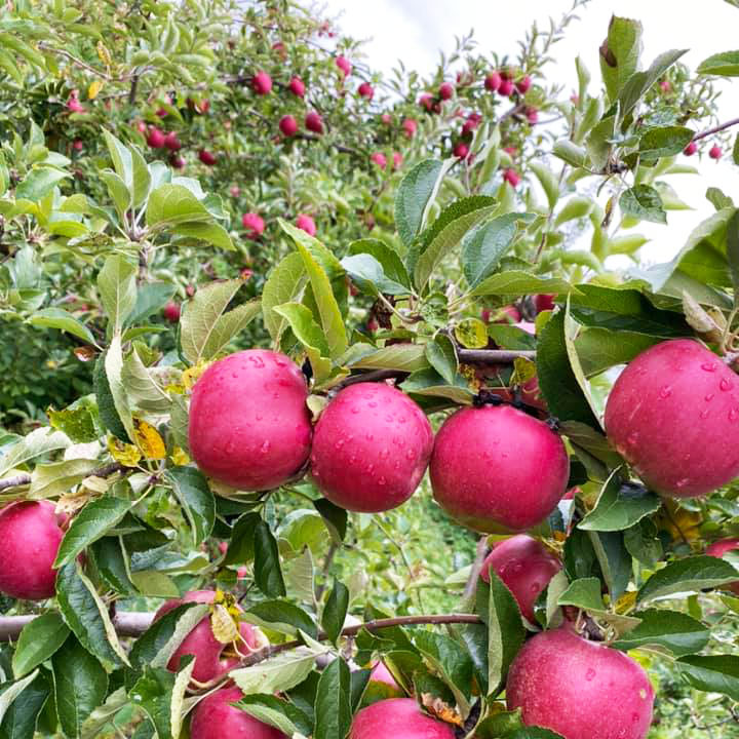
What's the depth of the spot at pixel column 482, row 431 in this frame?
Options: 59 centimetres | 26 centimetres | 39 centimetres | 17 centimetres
59 centimetres
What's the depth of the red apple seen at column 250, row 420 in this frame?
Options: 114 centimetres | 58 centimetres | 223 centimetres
58 centimetres
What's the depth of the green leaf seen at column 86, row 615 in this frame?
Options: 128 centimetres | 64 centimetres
64 centimetres
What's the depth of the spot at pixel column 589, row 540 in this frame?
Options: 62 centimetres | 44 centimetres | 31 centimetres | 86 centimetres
62 centimetres
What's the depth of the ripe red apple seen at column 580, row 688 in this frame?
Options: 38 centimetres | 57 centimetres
57 centimetres
